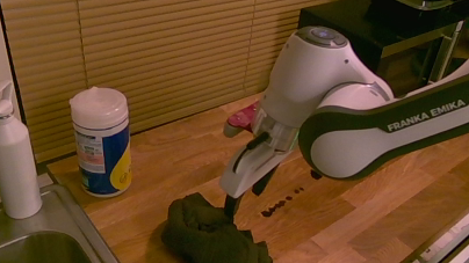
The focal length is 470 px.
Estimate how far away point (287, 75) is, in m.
0.63
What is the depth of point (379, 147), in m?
0.54
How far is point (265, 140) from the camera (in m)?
0.68
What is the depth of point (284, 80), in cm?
63.4
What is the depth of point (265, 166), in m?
0.72
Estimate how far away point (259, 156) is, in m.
0.67
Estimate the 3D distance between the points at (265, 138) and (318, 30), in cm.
17.0
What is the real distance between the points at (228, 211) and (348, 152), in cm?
31.0
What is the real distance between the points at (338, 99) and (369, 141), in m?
0.08
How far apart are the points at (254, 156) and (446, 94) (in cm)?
27.3
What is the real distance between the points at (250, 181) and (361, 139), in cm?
21.5
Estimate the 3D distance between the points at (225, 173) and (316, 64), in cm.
20.9
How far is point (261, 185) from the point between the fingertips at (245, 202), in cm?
4.4
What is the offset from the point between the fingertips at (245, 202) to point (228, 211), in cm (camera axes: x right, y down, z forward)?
-3.1, 1.0, -3.6
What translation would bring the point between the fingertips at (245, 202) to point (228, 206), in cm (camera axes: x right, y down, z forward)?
-3.1, 0.1, -4.4
